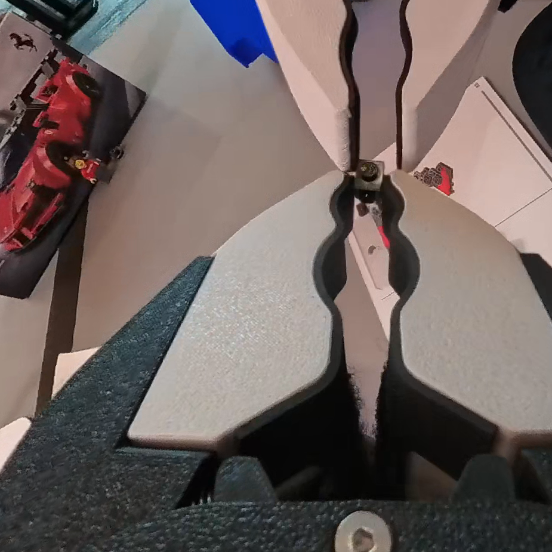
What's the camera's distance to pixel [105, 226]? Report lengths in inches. 20.8 in
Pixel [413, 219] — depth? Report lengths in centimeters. 10.1 cm
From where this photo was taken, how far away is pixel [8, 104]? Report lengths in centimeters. 49.7 cm
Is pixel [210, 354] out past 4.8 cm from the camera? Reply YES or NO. YES
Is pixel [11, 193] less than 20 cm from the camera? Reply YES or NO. NO
